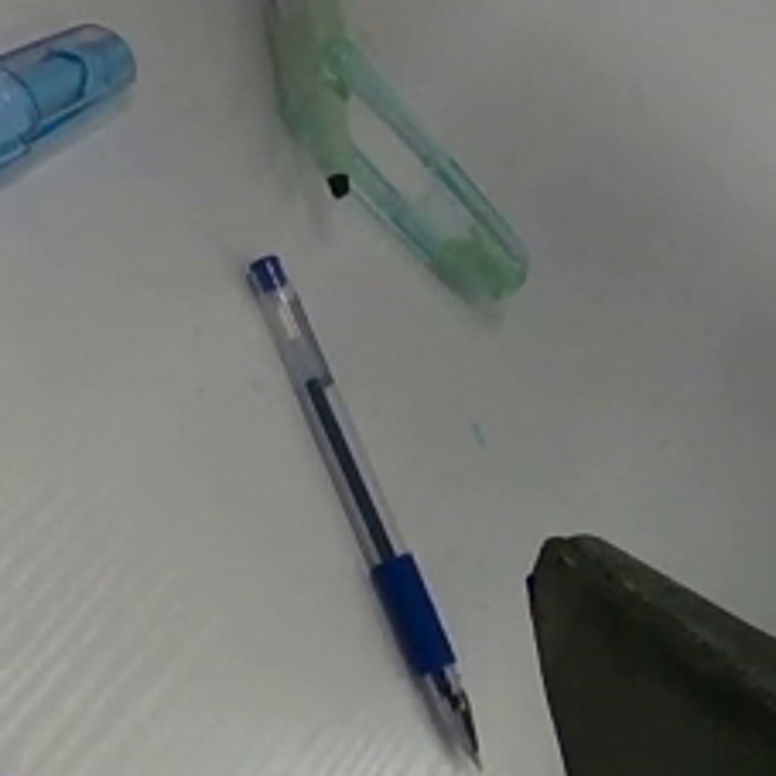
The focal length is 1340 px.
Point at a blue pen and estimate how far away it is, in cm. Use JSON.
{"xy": [422, 644], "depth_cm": 32.5}
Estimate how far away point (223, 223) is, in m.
0.353
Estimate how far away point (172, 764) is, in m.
0.295
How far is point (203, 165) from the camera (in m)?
0.357
